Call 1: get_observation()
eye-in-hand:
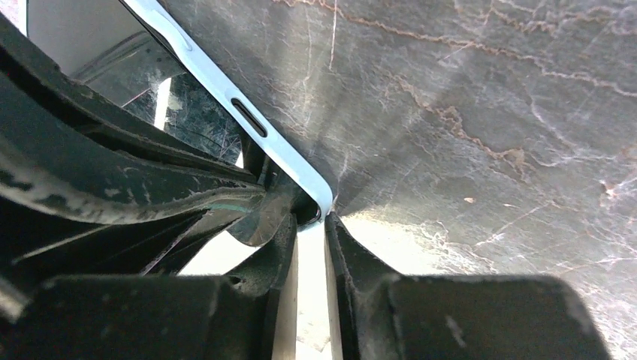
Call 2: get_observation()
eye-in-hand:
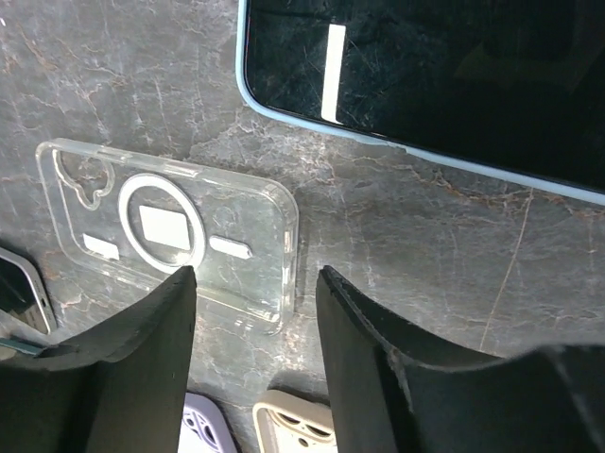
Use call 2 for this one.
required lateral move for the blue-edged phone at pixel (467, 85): right
